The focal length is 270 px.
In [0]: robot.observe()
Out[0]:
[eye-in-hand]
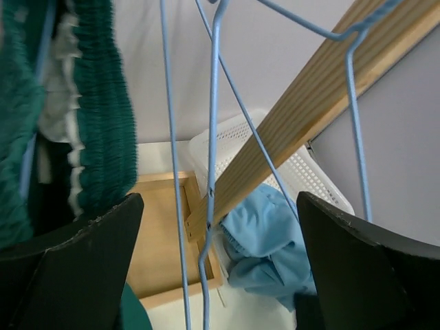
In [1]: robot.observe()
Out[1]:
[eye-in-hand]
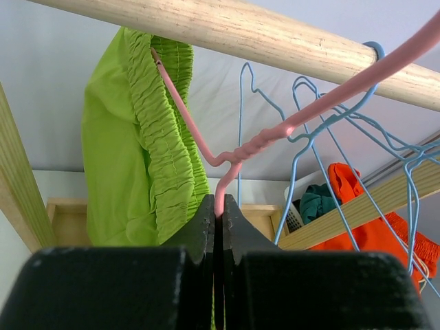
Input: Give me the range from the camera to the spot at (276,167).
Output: 804 millimetres or so.
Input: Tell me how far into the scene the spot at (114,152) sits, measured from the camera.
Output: The spot at (114,152) sits about 238 millimetres away.
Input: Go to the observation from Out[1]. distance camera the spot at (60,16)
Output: I'd say 346 millimetres.
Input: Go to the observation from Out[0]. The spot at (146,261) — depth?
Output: It's about 490 millimetres away.
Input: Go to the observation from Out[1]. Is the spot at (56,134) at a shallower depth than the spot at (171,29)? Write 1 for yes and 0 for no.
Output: 0
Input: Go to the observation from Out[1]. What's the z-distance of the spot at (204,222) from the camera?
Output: It's 98 millimetres away.
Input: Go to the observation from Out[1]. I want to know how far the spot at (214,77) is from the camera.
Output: 478 millimetres from the camera.
